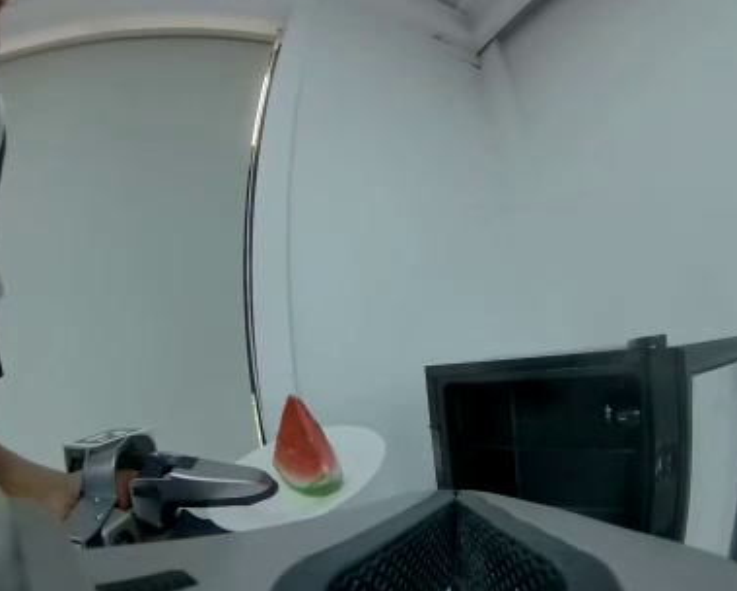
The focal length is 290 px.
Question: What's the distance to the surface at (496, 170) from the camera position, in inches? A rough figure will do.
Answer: 50 in.

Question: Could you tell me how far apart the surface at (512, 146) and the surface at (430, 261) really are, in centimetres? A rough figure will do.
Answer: 76 cm.

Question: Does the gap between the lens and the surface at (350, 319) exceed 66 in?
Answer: No.

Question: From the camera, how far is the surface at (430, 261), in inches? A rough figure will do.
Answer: 41 in.

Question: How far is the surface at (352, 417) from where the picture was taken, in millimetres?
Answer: 820 mm.

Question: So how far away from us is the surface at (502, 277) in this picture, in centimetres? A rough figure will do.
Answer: 113 cm.

